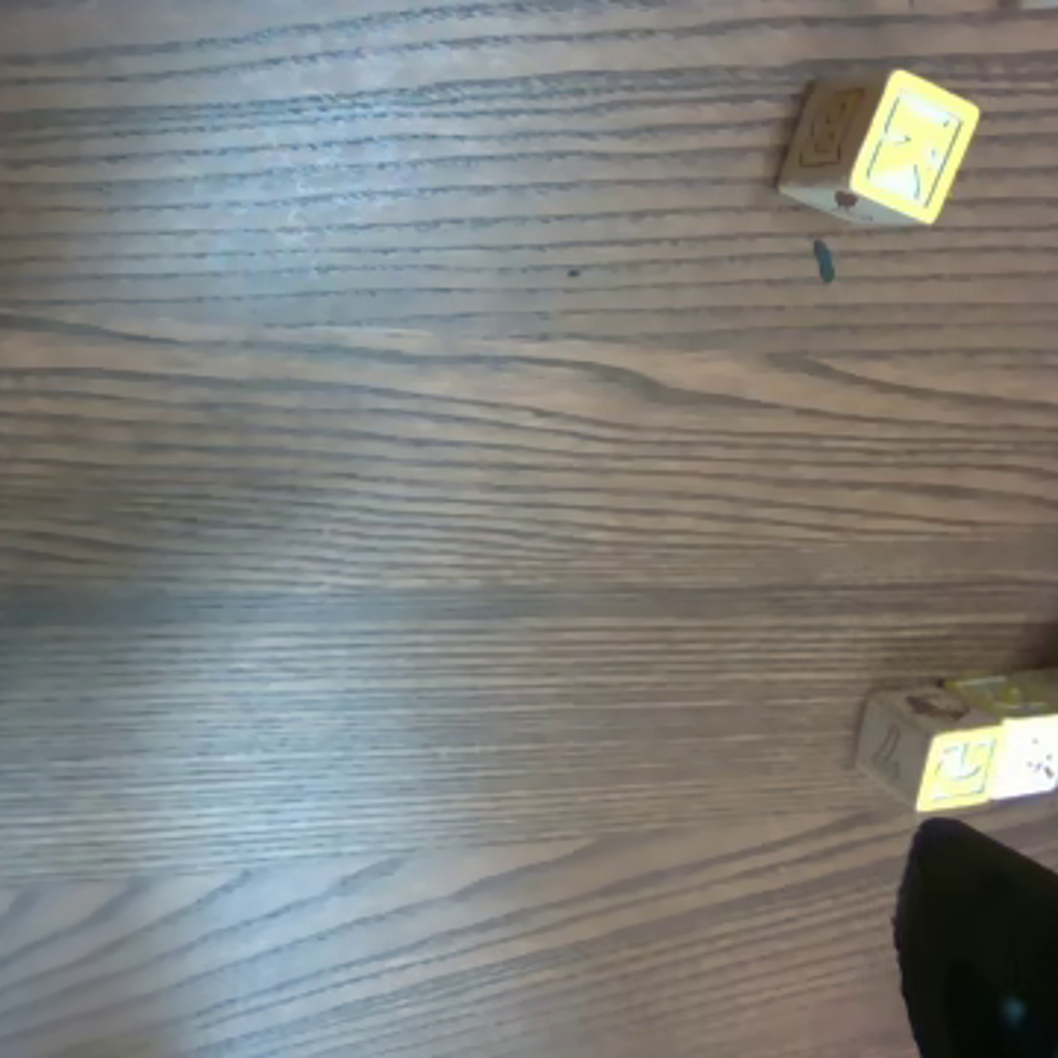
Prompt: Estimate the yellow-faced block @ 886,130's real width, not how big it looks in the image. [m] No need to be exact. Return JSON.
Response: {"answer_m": 0.04}

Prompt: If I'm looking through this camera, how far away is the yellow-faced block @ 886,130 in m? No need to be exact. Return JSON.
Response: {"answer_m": 0.23}

